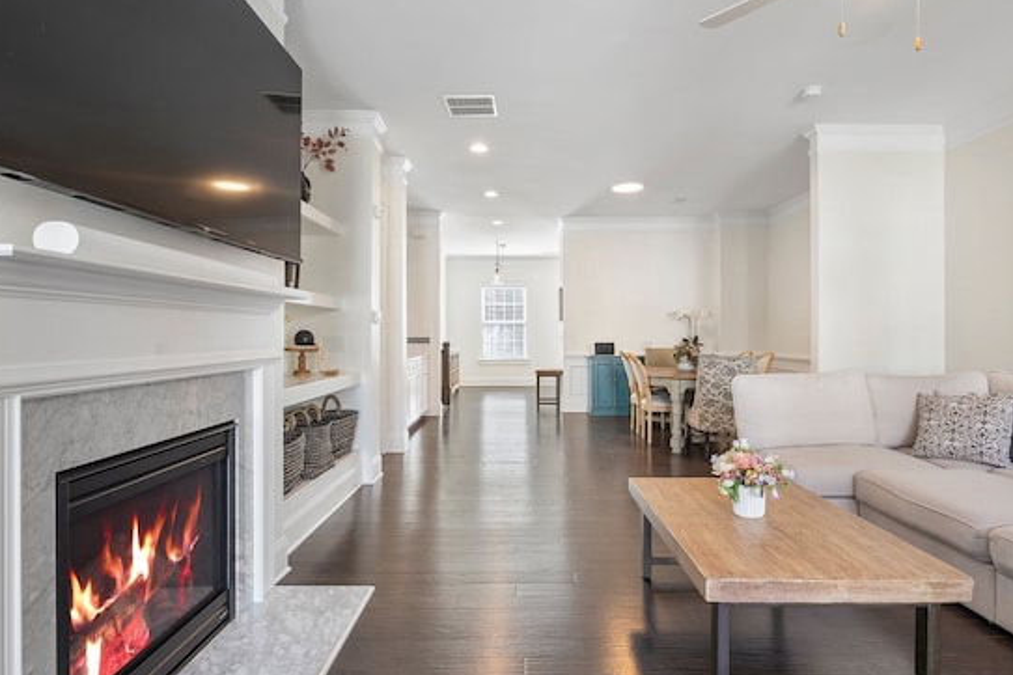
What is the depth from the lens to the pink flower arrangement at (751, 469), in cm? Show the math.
Edges: (711, 471), (792, 471)
True size parallel to the image plane ≈ 30.5 cm
Apparent size = 792 − 711 = 81 px
Focal length ≈ 590 px
Distance = focal length × true size / apparent size = 590 × 30.5 / 81 = 222.2 cm
